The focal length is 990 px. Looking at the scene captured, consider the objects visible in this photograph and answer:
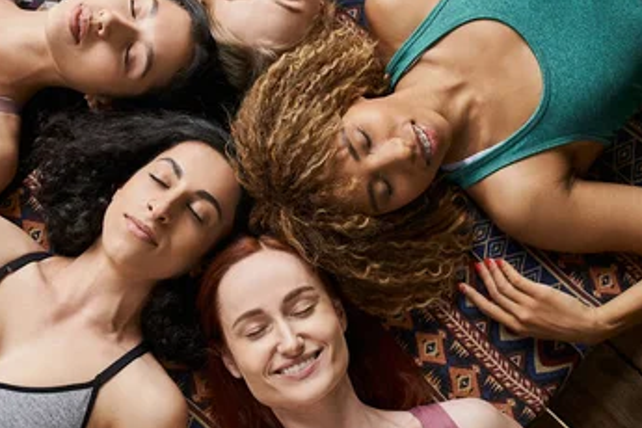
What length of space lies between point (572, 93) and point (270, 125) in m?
0.87

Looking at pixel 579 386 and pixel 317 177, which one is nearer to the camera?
pixel 317 177

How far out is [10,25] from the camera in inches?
111

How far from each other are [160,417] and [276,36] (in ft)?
3.56

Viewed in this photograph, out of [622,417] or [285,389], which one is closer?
[285,389]

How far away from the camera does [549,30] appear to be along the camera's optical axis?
2.86 m

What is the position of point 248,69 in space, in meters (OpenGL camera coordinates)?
(-0.21, 0.42, -2.83)

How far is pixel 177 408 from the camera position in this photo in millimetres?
2672

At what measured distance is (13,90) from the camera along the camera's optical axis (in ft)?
9.42

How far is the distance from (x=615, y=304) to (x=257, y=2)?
133 cm

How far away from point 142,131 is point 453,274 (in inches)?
39.9

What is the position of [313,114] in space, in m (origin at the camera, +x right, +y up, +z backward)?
(-0.02, 0.27, -2.62)

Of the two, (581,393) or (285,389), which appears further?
(581,393)

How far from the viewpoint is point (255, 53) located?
277 cm

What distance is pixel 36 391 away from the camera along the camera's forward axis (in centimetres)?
258

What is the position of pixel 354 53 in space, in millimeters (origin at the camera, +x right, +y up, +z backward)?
(95, 459, -2811)

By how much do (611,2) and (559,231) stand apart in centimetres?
68

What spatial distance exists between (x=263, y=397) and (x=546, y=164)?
103cm

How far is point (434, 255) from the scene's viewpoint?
2.90m

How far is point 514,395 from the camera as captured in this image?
299 cm

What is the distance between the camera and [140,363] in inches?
107
